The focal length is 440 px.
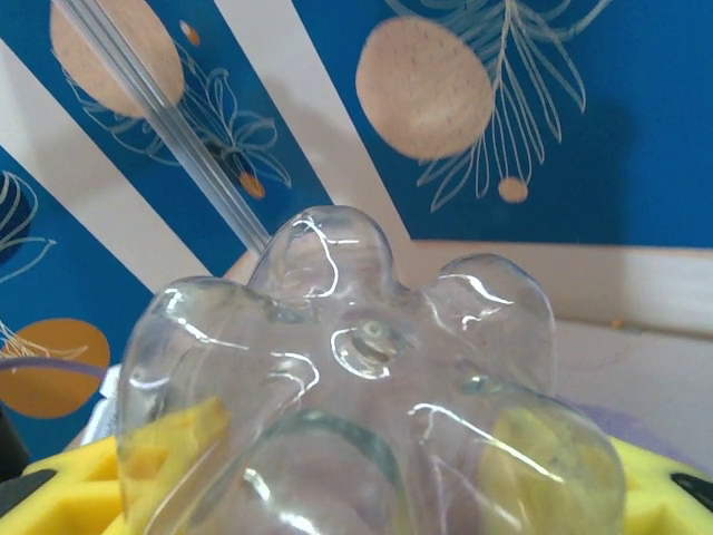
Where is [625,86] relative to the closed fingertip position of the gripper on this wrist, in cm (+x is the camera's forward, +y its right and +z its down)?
(28.7, 23.7, -19.3)

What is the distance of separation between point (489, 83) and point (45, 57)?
26.21 inches

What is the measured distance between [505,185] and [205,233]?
1.965 ft

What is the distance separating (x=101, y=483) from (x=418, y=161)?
1.815ft

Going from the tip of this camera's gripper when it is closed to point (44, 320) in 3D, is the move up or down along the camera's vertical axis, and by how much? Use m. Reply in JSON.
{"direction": "down", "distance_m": 0.050}

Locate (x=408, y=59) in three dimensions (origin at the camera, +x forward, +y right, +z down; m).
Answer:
(0.477, 0.059, -0.228)

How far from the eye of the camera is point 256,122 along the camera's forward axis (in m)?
0.696

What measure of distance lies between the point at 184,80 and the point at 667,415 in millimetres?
818

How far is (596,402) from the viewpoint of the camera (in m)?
0.515

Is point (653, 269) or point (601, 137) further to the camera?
point (653, 269)

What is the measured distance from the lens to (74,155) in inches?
27.69

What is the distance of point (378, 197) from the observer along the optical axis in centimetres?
67.2

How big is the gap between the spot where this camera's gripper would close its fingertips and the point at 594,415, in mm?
516

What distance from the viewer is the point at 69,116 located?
0.696 metres

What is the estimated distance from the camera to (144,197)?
78.9 cm

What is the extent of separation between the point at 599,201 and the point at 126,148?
0.739 m

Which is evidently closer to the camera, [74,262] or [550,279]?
[550,279]

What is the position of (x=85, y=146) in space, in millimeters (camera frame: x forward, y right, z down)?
(714, -443, -199)

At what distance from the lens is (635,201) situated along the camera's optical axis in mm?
453

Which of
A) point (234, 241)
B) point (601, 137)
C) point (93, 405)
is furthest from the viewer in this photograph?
point (234, 241)

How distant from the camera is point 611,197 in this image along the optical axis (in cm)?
46.4

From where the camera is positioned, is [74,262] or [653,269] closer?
[653,269]

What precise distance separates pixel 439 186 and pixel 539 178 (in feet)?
0.438

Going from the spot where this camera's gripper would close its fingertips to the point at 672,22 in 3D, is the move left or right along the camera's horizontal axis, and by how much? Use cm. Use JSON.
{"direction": "right", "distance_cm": 24.3}

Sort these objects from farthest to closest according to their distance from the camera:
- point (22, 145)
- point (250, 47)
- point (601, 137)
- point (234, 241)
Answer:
point (234, 241)
point (22, 145)
point (250, 47)
point (601, 137)

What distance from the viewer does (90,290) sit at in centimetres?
73.5

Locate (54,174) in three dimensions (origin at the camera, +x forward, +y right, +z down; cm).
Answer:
(68.6, -47.6, -14.7)
